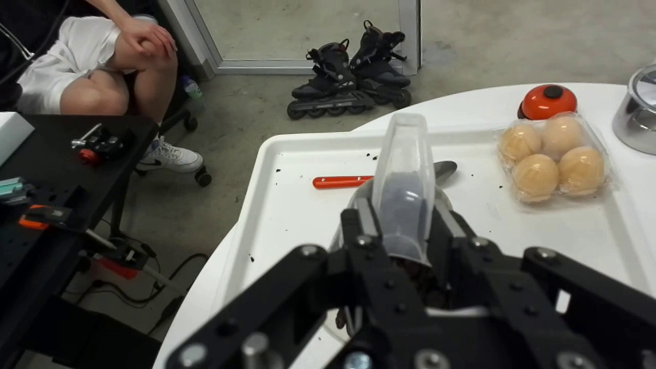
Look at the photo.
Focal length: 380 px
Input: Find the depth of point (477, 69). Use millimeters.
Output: 1655 mm
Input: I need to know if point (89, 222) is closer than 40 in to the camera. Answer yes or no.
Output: Yes
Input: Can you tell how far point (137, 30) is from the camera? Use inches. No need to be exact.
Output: 43 in
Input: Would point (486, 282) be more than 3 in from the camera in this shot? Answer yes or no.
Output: Yes
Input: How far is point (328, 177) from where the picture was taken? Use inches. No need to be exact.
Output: 21 in
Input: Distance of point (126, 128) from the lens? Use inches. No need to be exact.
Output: 22 in
